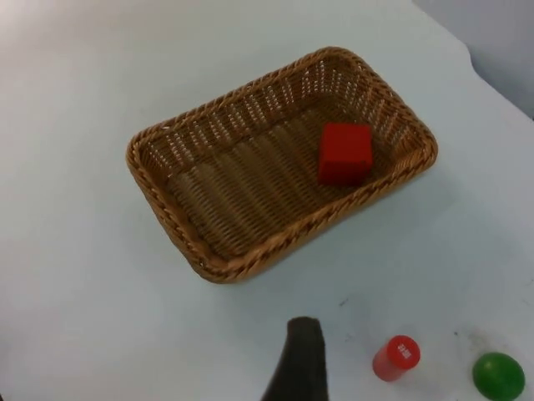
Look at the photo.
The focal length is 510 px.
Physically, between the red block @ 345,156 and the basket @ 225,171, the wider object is the basket.
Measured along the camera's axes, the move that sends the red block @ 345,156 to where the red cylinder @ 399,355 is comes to 31 mm right, 179 mm down and 87 mm back.
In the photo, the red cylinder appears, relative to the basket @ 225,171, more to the right.
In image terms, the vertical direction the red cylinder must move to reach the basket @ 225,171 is up.
